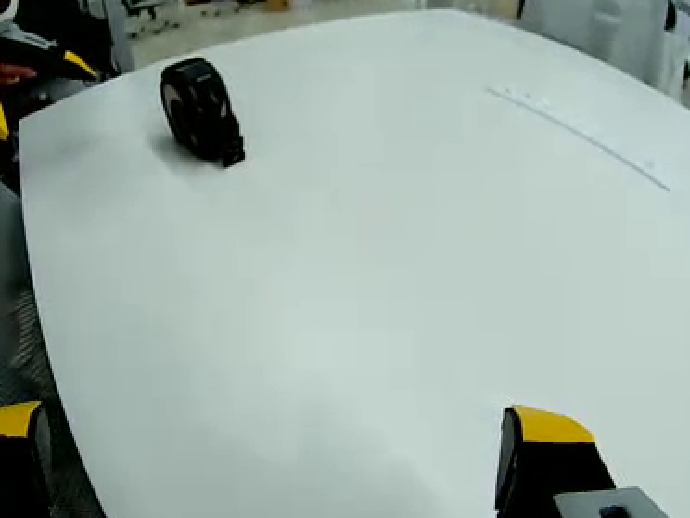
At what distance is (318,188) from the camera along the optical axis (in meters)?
0.300

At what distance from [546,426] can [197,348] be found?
0.554 ft

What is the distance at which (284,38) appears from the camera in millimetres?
620

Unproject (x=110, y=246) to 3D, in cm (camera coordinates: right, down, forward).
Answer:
(-17.1, -0.6, 25.2)

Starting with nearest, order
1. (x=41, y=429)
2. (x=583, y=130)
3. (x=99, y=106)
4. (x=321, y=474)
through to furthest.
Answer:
1. (x=41, y=429)
2. (x=321, y=474)
3. (x=583, y=130)
4. (x=99, y=106)

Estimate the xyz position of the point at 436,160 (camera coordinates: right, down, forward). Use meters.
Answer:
(0.081, -0.082, 0.325)

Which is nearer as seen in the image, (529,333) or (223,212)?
(529,333)

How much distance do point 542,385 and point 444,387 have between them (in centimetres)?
5.8

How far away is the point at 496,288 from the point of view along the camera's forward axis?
0.234m

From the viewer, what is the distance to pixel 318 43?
58.3 centimetres

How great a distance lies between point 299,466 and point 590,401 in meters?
0.158

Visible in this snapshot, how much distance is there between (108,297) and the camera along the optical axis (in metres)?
0.215

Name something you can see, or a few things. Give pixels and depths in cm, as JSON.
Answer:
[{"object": "tape measure", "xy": [201, 108], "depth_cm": 30.9}]

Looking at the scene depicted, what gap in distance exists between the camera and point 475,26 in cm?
70.8

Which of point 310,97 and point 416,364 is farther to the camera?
point 310,97

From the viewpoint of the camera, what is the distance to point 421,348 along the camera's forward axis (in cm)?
20.4

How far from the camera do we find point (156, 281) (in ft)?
0.745

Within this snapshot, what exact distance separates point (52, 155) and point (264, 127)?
26.1 centimetres
